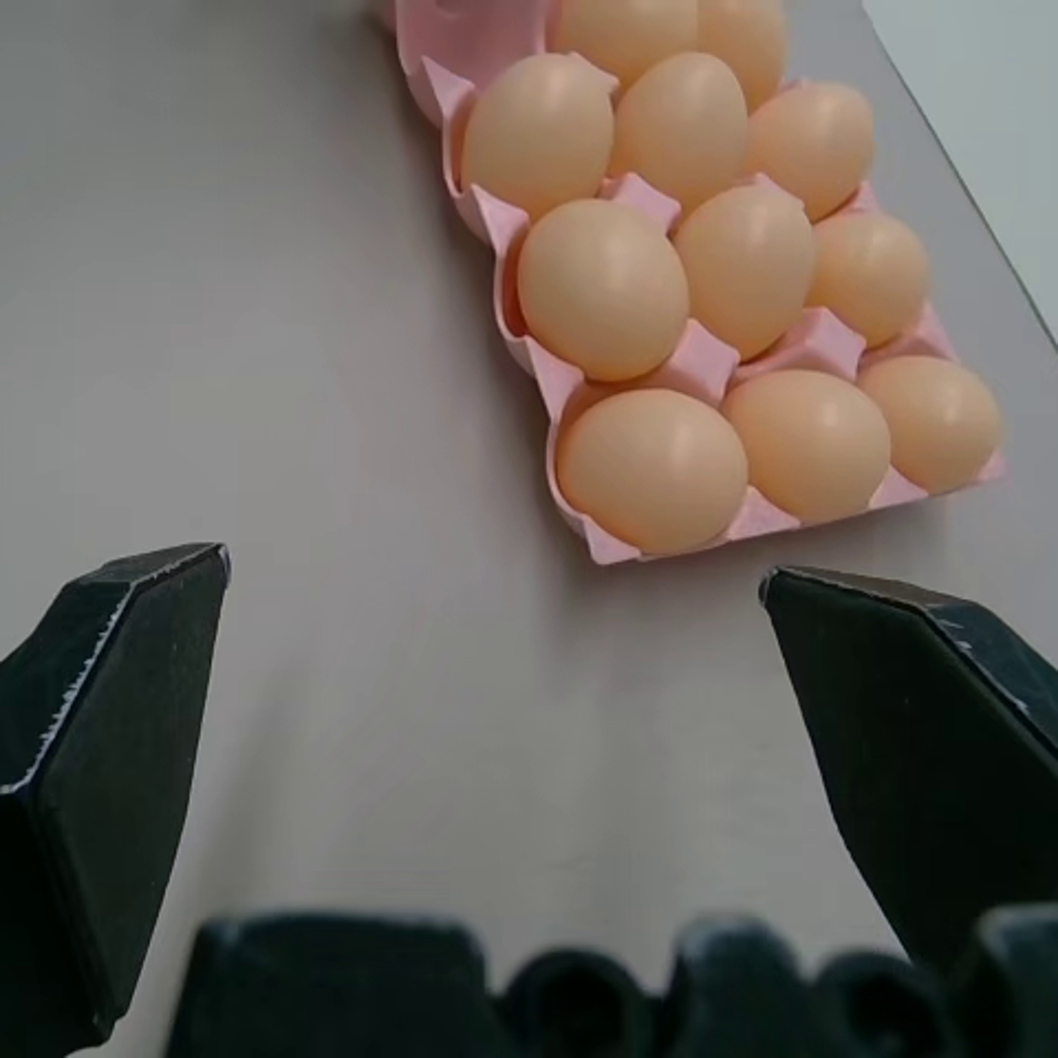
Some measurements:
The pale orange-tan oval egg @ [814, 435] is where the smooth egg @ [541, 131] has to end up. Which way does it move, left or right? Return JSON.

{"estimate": "right"}

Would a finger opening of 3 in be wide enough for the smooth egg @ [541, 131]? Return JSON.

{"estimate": true}

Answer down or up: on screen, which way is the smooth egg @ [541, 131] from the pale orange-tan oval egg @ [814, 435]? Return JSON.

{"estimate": "up"}

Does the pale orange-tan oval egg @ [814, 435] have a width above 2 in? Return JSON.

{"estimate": false}

